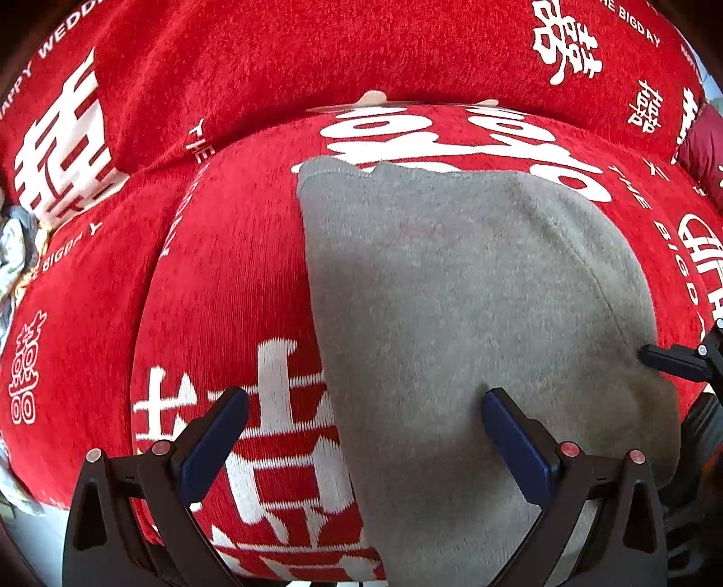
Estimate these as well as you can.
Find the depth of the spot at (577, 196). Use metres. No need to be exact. It's 0.15 m away.
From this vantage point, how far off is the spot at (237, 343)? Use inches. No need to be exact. About 7 in.
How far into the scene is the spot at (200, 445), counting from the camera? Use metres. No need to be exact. That's 0.07 m.
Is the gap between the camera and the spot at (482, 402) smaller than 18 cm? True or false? true
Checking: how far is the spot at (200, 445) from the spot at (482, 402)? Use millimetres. It comes to 104 mm.
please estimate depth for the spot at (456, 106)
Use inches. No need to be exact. Around 13 in.
